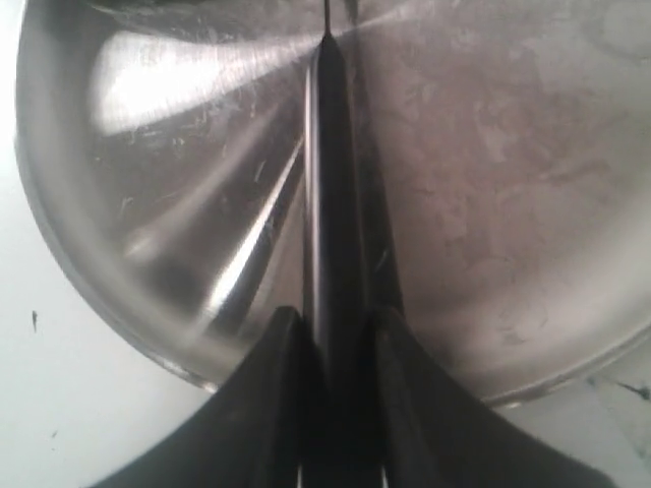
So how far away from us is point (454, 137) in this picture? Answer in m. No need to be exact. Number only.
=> 0.17
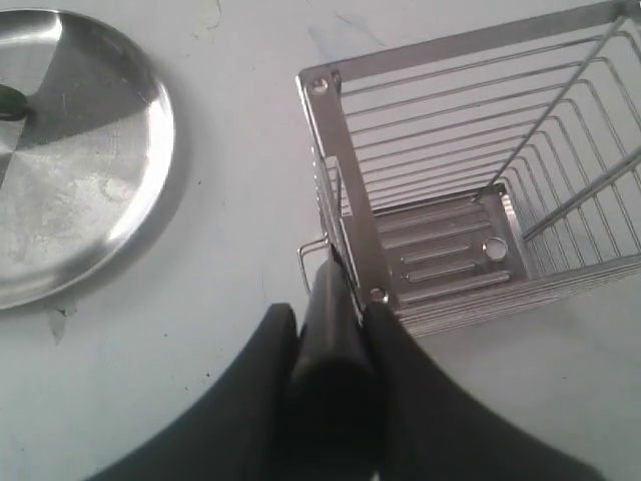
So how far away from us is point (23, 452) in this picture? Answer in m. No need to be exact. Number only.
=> 0.33
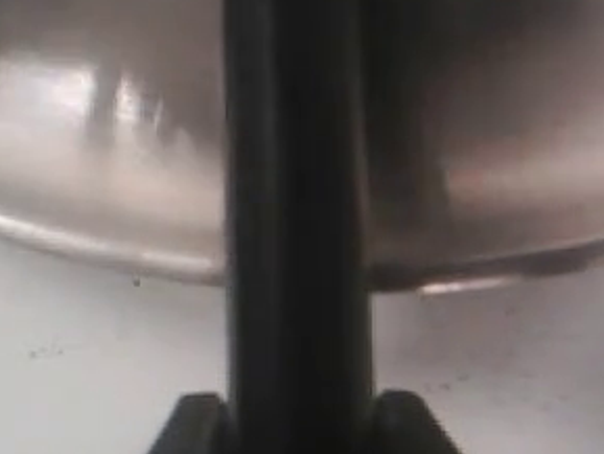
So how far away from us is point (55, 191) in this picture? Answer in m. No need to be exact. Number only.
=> 0.14
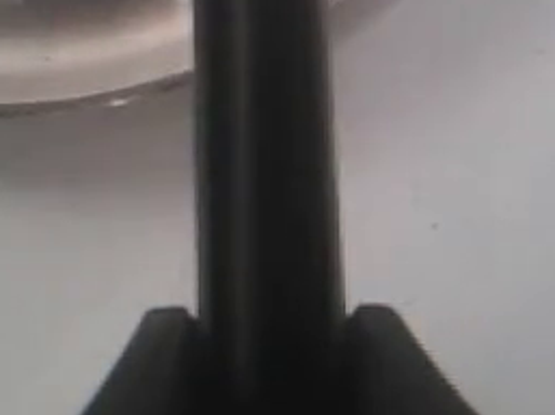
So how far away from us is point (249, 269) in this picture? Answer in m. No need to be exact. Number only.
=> 0.11
